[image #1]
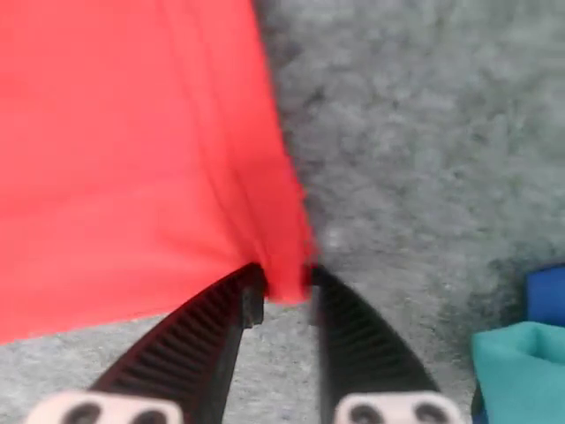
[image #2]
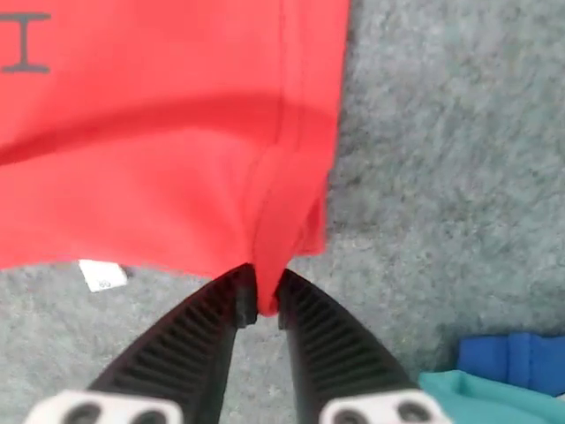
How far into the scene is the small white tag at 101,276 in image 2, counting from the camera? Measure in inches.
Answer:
Its depth is about 6.0 inches.
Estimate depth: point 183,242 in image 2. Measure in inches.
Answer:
5.2 inches from the camera.
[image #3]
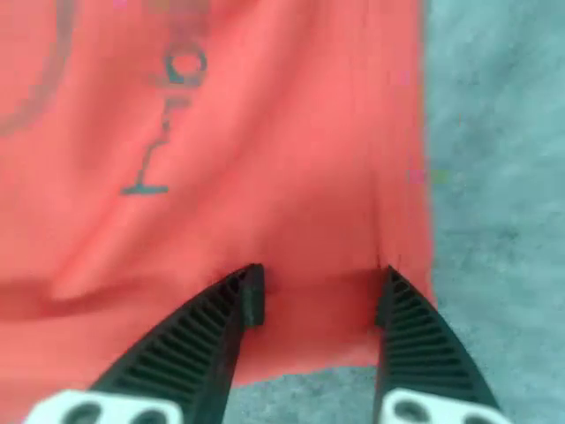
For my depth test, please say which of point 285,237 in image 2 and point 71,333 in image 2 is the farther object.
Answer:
I think point 71,333 in image 2.
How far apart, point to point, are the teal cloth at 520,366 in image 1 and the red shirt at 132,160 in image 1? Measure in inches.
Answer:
Roughly 4.1 inches.
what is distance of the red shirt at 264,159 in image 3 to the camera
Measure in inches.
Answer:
4.8 inches or so.
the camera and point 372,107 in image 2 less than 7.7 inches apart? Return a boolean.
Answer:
true
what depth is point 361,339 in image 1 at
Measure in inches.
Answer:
It's about 3.7 inches away.
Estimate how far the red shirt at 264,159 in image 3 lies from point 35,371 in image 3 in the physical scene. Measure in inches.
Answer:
My estimate is 4.0 inches.
